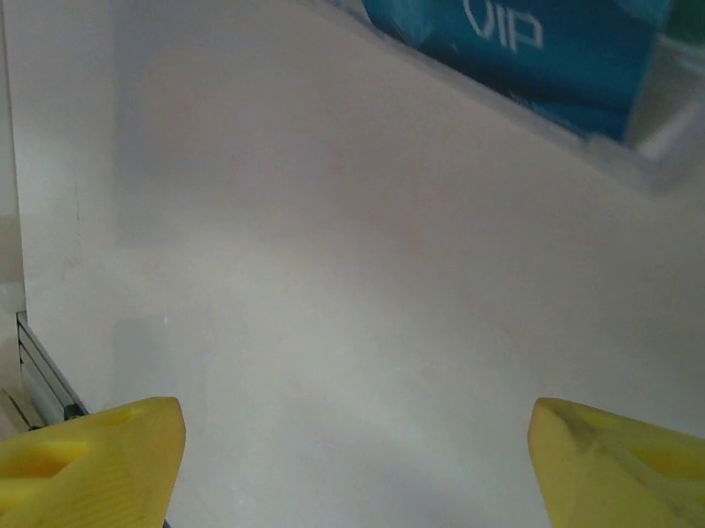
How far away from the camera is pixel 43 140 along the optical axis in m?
0.412

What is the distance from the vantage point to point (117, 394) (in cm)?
36.4

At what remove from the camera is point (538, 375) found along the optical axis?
0.410 ft

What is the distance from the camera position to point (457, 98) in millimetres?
131

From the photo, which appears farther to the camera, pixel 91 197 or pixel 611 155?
pixel 91 197

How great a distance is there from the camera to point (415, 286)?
14.9 centimetres

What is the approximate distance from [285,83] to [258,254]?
0.078 meters

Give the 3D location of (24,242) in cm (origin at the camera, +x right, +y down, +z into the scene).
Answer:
(-38.9, -2.6, 51.1)

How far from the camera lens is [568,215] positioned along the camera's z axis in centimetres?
11.4

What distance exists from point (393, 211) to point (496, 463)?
8.9 cm

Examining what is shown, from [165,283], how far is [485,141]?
22.2 centimetres

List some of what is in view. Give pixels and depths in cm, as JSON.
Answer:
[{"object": "blue card", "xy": [551, 50], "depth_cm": 9.8}]

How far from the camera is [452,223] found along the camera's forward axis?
0.137 metres

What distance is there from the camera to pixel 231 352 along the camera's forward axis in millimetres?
234

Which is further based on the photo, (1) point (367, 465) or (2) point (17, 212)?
(2) point (17, 212)

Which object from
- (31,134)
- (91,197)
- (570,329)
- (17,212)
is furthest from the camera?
(17,212)

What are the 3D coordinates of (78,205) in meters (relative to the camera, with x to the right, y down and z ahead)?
(-0.234, -0.051, 0.369)

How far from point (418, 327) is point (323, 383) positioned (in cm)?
5.9
